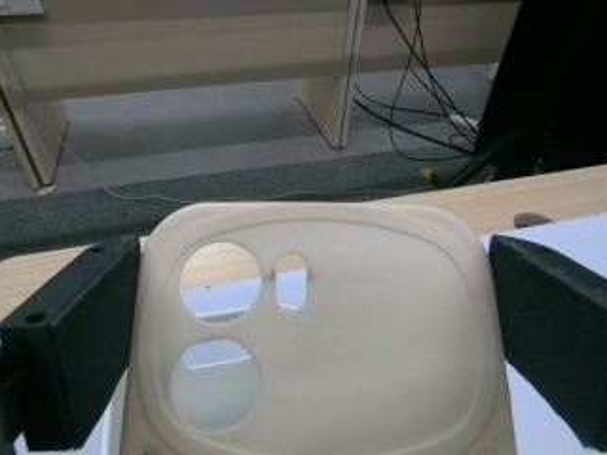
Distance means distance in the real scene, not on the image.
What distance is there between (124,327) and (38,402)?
2.2 cm

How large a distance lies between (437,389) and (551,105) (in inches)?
55.98

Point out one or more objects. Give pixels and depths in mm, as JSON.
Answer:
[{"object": "cream phone case", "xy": [323, 342], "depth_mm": 89}]

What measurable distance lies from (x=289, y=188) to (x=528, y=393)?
1337 millimetres

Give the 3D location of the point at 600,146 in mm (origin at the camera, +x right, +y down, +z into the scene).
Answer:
(856, -233, 1236)

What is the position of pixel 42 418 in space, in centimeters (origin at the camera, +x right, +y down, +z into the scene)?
(-4.2, 3.0, 6.3)

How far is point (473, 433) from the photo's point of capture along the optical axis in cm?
8.7

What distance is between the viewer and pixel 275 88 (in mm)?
2305

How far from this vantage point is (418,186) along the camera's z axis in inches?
63.87

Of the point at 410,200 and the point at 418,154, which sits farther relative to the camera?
the point at 418,154

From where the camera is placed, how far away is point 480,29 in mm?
1591

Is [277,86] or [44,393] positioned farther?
[277,86]

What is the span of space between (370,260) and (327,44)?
1.621 m

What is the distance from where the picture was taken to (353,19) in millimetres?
1487

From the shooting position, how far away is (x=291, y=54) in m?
1.543

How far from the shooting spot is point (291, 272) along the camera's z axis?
364mm

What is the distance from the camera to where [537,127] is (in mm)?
1321

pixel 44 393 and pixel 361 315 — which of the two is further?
pixel 361 315
